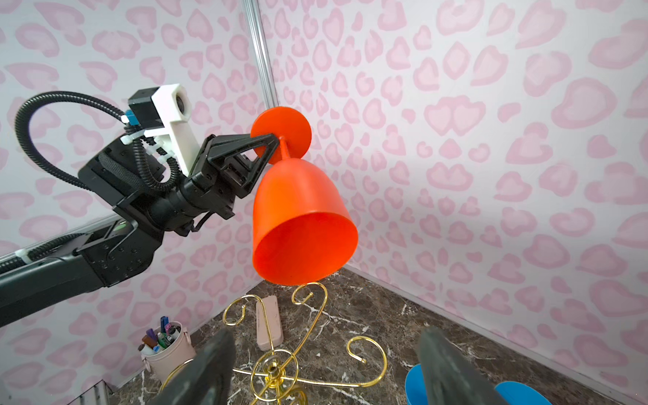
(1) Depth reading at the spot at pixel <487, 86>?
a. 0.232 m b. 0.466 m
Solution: b
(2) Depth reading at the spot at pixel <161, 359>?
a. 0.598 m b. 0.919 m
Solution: a
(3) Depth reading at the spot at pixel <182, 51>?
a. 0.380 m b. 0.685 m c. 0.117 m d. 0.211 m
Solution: b
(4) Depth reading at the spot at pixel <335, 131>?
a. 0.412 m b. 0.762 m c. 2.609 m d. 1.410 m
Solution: b
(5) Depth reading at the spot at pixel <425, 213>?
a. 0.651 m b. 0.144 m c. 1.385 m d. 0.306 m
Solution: a
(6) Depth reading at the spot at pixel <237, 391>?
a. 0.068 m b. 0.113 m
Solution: a
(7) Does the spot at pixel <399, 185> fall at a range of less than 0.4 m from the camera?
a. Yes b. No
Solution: b
